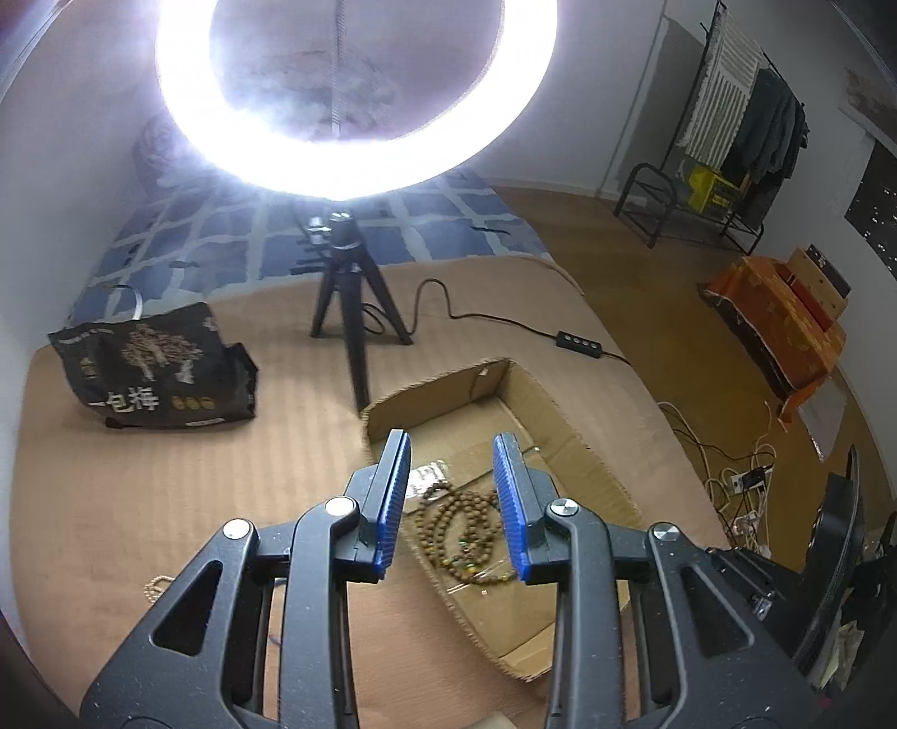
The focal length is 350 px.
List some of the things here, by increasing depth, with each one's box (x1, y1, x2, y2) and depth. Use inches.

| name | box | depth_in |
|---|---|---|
| black tripod | [309, 213, 413, 411] | 10.8 |
| brown wooden bead necklace | [416, 483, 516, 585] | 11.7 |
| cardboard box | [363, 359, 646, 680] | 14.1 |
| black inline cable controller | [556, 331, 604, 359] | 18.1 |
| yellow box | [688, 165, 739, 219] | 55.9 |
| black metal clothes rack | [613, 0, 765, 255] | 64.4 |

